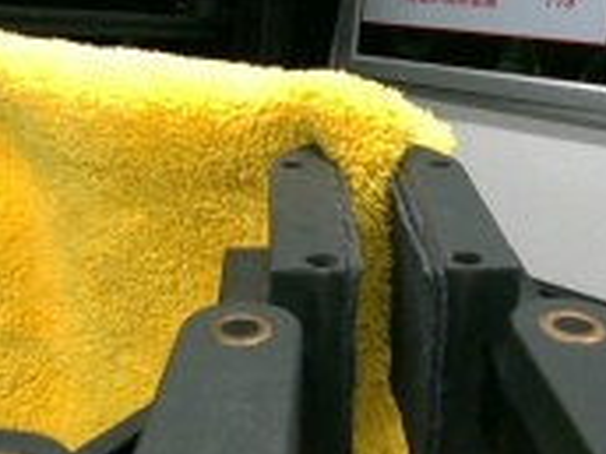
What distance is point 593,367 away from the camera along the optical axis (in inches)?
2.58

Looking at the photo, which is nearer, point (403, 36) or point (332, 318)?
point (332, 318)

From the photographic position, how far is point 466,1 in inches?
53.66

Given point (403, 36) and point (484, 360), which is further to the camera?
point (403, 36)

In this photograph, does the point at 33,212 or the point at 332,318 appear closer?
the point at 332,318

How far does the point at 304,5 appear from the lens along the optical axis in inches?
54.66

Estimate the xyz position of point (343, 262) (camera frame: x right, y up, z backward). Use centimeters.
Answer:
(0.4, -0.3, -7.7)

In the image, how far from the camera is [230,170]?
5.16 inches

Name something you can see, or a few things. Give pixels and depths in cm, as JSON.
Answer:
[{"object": "plush fabric", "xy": [110, 279], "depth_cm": 16.6}]

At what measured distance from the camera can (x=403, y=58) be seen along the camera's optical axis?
147.1cm

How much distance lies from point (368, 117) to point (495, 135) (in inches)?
52.14

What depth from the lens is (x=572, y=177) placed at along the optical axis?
130.3 centimetres

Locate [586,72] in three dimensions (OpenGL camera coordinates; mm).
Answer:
(470, 258, -1255)

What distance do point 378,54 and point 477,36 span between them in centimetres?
21.8

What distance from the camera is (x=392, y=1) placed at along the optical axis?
1460 mm

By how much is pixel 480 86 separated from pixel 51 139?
1281 mm

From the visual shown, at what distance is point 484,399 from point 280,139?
0.054m

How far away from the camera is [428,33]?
142.7 centimetres
